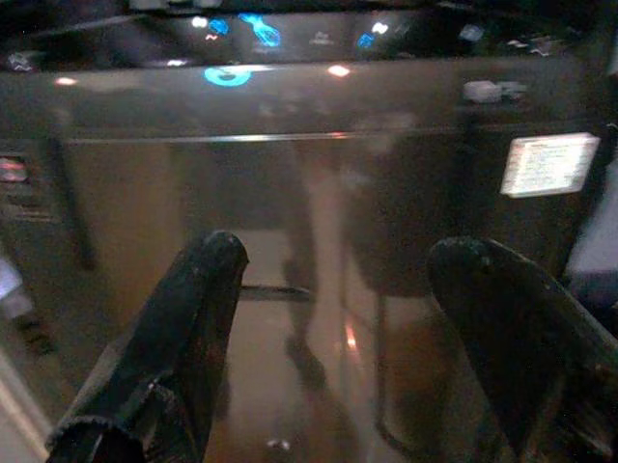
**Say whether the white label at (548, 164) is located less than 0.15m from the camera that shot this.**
no

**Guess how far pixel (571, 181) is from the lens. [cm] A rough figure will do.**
29cm.

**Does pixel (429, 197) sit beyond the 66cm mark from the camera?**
no

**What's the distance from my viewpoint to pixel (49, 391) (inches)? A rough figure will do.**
That's 15in.

